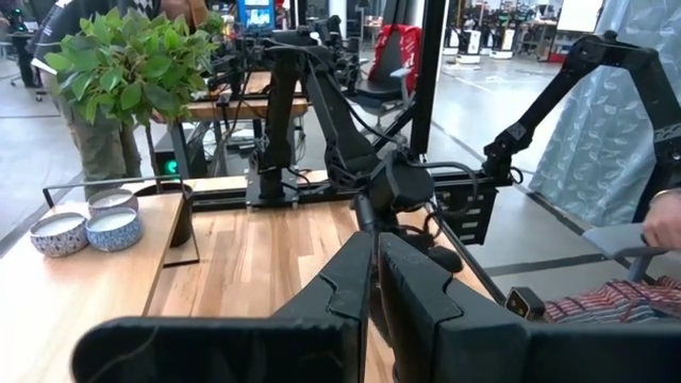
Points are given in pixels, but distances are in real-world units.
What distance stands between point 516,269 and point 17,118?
5.178 m

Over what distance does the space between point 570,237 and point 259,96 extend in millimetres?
1883

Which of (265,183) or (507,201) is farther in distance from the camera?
(507,201)

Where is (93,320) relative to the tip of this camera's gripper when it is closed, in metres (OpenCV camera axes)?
(-0.264, 0.110, 0.237)

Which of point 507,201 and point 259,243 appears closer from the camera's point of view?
point 259,243

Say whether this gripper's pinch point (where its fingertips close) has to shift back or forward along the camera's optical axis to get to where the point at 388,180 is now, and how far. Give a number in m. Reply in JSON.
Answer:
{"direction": "forward", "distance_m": 0.310}

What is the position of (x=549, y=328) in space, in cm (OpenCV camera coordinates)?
(2.1, 1.4, 3.5)

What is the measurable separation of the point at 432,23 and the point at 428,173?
0.379 metres

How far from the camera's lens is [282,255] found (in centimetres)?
66.5

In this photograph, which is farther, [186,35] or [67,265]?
[186,35]

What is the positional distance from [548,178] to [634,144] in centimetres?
53.1

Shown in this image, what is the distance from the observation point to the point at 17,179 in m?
2.705

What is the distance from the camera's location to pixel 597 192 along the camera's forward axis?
200.6 centimetres

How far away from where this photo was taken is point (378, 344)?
494 millimetres

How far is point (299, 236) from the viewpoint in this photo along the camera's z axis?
71.7cm

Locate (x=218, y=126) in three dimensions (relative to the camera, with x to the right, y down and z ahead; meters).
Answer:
(-0.928, -0.509, 2.566)

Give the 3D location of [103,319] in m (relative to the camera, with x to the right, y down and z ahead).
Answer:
(-0.244, 0.128, 0.348)

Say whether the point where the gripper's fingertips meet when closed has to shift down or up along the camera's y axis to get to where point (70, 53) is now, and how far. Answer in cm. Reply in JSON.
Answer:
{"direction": "up", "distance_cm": 20.9}

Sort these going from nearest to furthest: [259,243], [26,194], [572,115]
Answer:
[259,243]
[572,115]
[26,194]

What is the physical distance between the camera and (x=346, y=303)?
6.3cm

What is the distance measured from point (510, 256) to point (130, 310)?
6.112ft

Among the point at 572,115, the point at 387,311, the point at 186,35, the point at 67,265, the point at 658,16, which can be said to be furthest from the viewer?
the point at 572,115

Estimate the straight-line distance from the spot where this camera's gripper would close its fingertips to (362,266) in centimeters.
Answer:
3.0

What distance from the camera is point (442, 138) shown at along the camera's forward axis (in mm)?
2909

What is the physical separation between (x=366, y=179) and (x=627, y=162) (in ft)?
6.713

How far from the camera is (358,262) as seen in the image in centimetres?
8.3

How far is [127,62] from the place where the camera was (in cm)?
47.5
